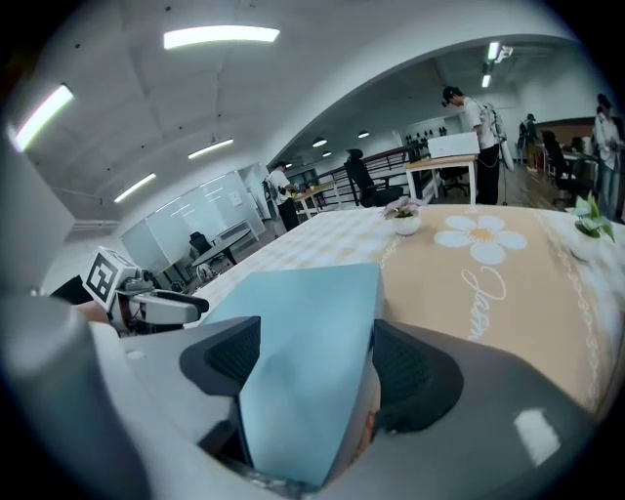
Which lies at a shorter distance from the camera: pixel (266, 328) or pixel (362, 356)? pixel (362, 356)
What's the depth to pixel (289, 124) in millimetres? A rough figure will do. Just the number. 2905
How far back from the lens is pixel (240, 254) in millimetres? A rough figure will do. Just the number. 3712
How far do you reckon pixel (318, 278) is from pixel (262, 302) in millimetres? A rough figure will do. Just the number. 80
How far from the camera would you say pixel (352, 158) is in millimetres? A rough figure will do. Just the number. 1740
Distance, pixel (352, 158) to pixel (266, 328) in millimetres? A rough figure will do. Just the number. 2108
